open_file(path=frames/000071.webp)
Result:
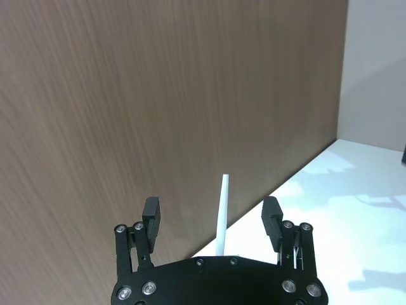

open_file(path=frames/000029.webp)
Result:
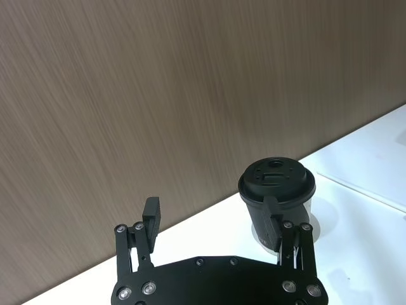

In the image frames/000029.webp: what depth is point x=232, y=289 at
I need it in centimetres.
11.3
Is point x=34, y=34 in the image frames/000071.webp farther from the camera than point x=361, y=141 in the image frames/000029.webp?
no
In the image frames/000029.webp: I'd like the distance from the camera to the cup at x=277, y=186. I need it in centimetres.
26.9
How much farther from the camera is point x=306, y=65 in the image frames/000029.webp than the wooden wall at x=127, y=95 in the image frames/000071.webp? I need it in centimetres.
16.7
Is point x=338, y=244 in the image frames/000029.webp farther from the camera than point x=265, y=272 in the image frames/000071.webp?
yes
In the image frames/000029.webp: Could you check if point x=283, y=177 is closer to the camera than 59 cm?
yes
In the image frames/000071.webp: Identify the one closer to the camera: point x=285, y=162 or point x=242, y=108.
point x=242, y=108
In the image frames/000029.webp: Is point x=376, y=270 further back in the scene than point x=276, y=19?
no
